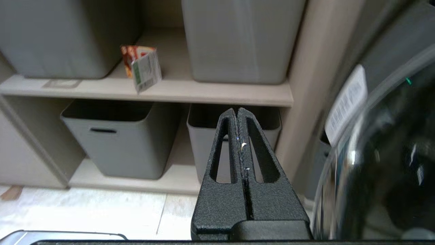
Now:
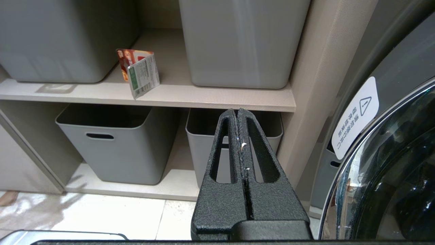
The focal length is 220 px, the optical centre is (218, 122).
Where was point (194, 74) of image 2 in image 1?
[196, 69]
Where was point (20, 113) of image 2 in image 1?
[26, 108]
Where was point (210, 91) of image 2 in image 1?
[211, 87]
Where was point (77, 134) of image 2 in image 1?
[81, 129]
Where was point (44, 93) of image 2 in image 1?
[49, 88]
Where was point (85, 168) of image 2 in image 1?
[88, 164]
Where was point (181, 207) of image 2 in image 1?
[182, 201]
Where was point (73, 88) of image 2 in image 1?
[78, 84]
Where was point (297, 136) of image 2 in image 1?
[295, 129]
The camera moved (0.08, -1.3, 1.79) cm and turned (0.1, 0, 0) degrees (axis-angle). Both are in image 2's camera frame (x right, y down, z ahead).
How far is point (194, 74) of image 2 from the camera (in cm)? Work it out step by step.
In image 1: (196, 69)
Lens distortion: small
Without the rotation = (196, 69) rotated by (-0.1, 0, 0) degrees = (196, 69)
Disparity in y = 69 − 74 = -5 px, too small to triangulate
Depth by eye ≈ 50.4 cm
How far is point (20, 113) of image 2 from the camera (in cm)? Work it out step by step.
In image 1: (26, 108)
Lens distortion: small
Without the rotation = (26, 108) rotated by (-0.1, 0, 0) degrees = (26, 108)
Disparity in x = 26 − 20 = 6 px, too small to triangulate
Depth by eye ≈ 60.1 cm
